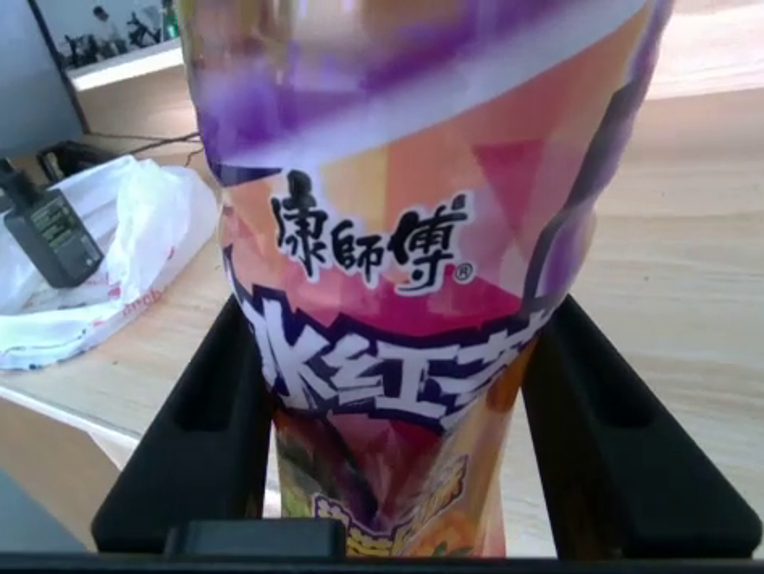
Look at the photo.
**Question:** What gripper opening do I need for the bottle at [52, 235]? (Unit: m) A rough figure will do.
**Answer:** For the bottle at [52, 235], the width is 0.07 m.

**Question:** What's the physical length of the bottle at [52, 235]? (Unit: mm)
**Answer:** In real life, the bottle at [52, 235] is about 133 mm long.

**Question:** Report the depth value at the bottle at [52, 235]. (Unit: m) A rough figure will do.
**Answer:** From the lens, the bottle at [52, 235] is about 0.57 m away.

